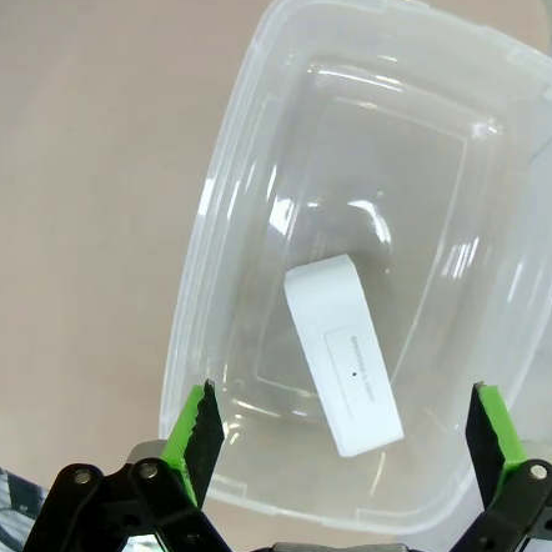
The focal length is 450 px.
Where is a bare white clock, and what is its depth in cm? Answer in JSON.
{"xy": [345, 354], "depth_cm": 28.6}
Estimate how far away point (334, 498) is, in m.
0.365
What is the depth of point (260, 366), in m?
0.366
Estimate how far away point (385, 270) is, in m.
0.352
